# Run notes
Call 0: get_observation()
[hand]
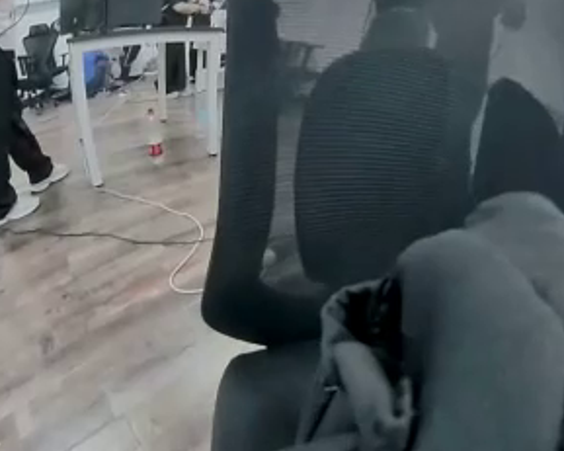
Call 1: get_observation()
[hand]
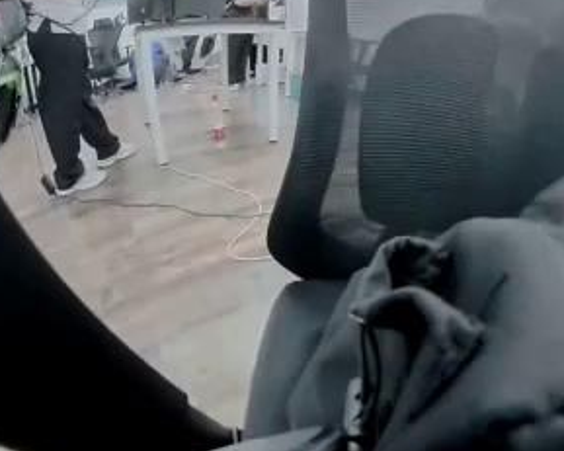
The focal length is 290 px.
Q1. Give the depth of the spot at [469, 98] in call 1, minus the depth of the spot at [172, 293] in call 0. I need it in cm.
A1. -73.4

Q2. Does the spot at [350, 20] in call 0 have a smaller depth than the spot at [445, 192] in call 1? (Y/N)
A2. Y

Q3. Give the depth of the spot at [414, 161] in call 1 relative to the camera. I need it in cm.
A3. 28.4

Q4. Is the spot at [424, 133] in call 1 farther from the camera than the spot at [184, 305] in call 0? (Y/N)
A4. N

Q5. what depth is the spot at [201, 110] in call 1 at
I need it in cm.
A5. 317.0

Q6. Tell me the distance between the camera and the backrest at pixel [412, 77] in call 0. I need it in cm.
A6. 24.7

